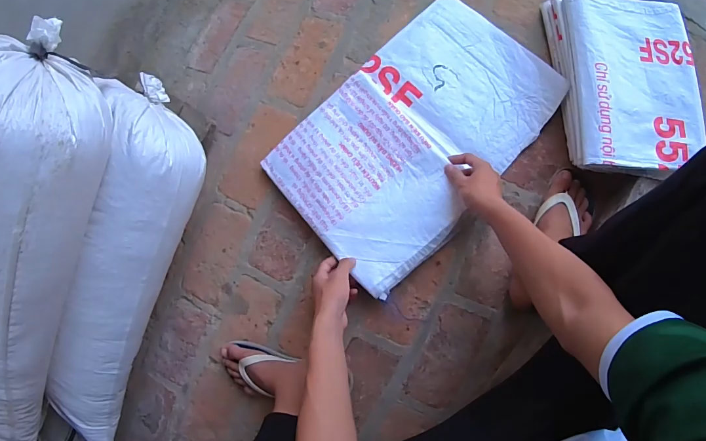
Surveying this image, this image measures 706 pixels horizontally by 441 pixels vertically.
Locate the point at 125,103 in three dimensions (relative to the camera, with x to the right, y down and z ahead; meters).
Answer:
(-0.350, -0.172, 0.528)

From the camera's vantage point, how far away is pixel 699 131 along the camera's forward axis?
50.1 centimetres

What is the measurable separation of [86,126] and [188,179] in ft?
0.751

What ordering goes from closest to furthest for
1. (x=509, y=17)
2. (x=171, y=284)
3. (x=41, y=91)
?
(x=41, y=91)
(x=509, y=17)
(x=171, y=284)

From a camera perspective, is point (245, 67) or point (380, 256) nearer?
point (380, 256)

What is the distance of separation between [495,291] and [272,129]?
1.724ft

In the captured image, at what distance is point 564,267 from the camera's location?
0.403 m

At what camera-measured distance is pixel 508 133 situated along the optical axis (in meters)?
0.685

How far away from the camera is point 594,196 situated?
64.0 cm

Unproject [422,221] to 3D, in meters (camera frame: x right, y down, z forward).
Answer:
(0.116, 0.002, 0.670)

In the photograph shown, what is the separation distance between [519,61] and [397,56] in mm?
243

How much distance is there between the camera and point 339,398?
0.496m

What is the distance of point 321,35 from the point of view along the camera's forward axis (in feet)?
2.557

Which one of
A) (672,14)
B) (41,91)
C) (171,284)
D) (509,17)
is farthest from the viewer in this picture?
(171,284)

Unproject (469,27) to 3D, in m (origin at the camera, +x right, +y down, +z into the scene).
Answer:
(0.236, -0.382, 0.716)

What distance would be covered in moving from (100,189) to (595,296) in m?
0.644

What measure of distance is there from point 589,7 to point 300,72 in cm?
58.8

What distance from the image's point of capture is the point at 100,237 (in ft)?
1.713

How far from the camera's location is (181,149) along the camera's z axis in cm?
59.4

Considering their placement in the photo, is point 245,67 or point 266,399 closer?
point 266,399

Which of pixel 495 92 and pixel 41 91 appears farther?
pixel 495 92

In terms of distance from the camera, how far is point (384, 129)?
70.9cm

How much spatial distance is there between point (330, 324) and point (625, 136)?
0.557 m
